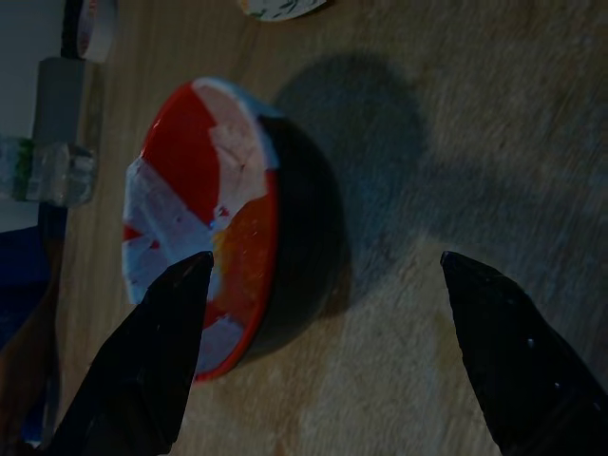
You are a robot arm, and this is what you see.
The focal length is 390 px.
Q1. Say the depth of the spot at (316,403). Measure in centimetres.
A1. 18.3 cm.

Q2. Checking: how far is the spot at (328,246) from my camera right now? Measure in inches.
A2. 5.5 in.

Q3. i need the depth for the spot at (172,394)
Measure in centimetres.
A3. 7.9 cm.

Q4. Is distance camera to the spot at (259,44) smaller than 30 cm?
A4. Yes.

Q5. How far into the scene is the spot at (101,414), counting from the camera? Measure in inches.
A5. 2.4 in.

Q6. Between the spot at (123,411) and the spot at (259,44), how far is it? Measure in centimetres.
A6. 22.3 cm.

